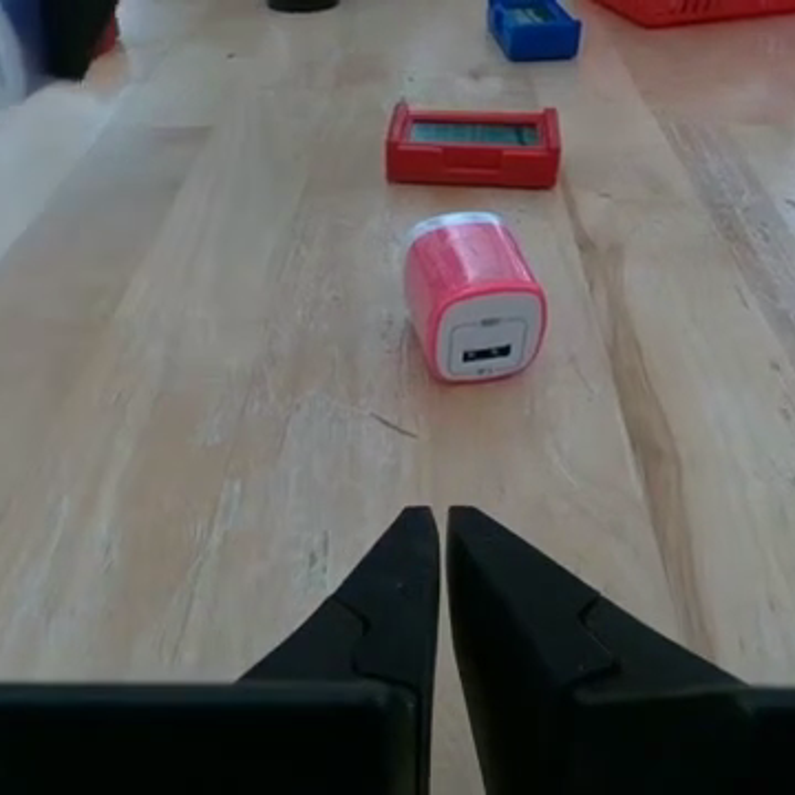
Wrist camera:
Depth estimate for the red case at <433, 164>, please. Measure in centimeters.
Approximately 25.7 centimeters.
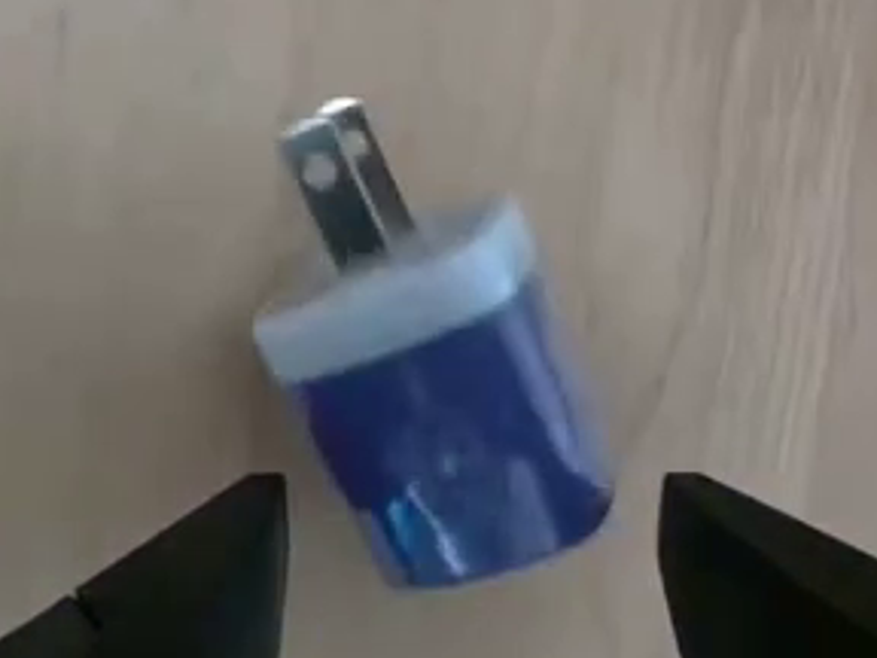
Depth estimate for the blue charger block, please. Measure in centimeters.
Approximately 9.6 centimeters.
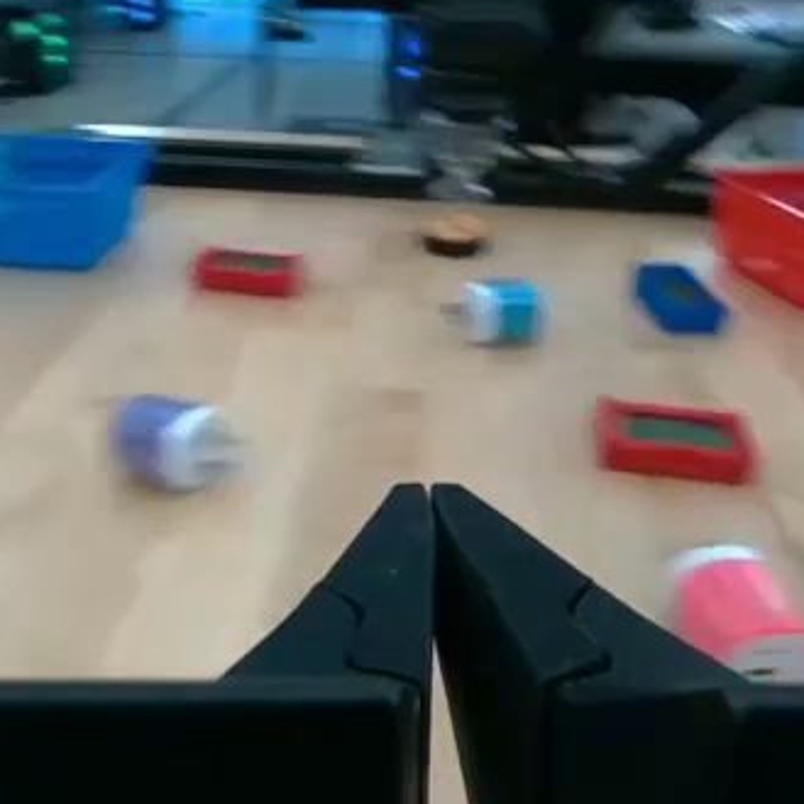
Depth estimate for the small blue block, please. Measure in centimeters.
Approximately 43.9 centimeters.
